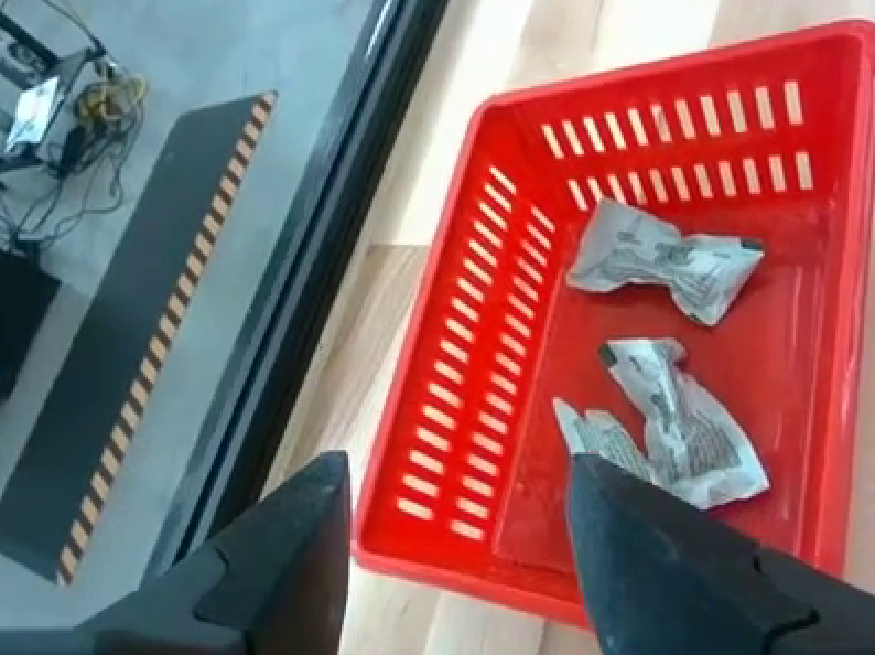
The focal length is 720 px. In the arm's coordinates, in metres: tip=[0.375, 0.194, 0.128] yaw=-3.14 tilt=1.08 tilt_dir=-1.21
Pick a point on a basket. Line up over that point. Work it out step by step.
Basket: pixel (481, 334)
Going straight down, the gripper lands at: (675, 645)
Error right in the picture ≈ -0.031 m
Error up in the picture ≈ 0.091 m
Picture right, in the arm's axes = (cos(yaw), sin(yaw)) = (cos(-3.14), sin(-3.14)) = (-1.000, -0.002)
Picture up, in the arm's axes = (-sin(yaw), cos(yaw)) = (0.002, -1.000)
Move = error right × picture right + error up × picture up = -0.031 × (-1.000, -0.002) + 0.091 × (0.002, -1.000) = (0.031, -0.091) m
Target = tip + move = (0.375, 0.194) + (0.031, -0.091) = (0.406, 0.103) m
Distance to move = √(0.031² + (-0.091)²) = 0.096 m
Lined up before moving (within 0.02 m)? 0.096 ≥ 0.02, so no
